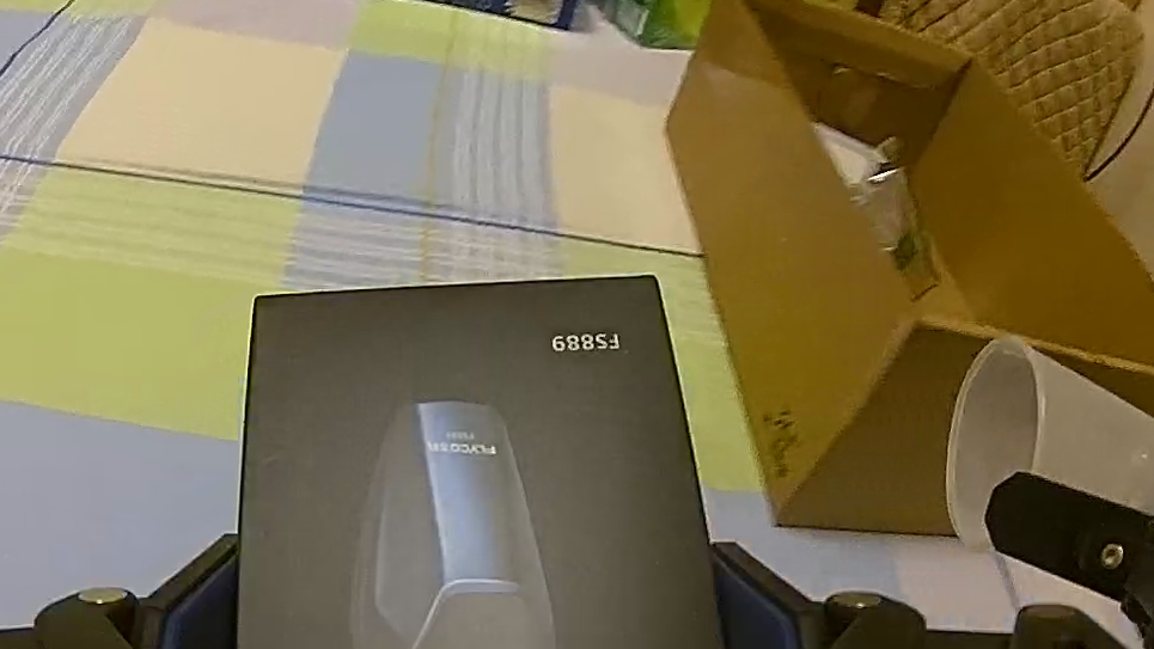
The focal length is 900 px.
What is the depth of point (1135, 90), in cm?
86.6
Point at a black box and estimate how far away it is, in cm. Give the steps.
Position in the image: (476, 565)
Endpoints: (240, 548), (707, 548)
Size in the image = 707 - 240 = 467 px
Real size ≈ 7.4 cm
Depth = focal length * real size / size in the image = 900 * 7.4 / 467 = 14.3 cm
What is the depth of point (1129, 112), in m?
0.876
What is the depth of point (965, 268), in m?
0.564
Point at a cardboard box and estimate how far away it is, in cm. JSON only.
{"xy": [848, 366], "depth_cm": 34.3}
